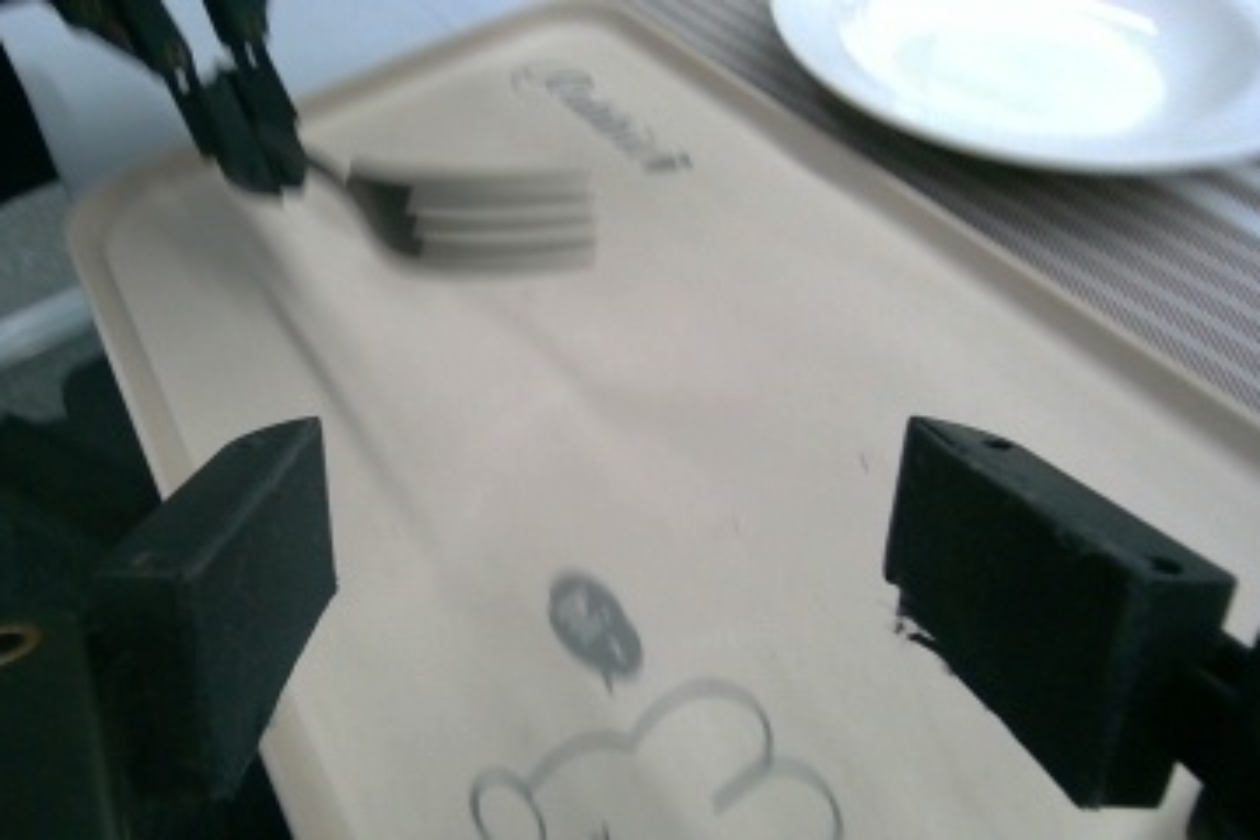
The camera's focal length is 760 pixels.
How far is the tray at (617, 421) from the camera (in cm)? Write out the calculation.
Physical span ≈ 32.8 cm
Opposite edges: (138, 421), (1251, 421)
Apparent span = 1251 - 138 = 1113 px
Depth = focal length · physical span / apparent span = 760 · 32.8 / 1113 = 22.4 cm
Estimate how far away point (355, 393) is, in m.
0.25
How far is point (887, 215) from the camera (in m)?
0.28
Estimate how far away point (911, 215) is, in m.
0.27
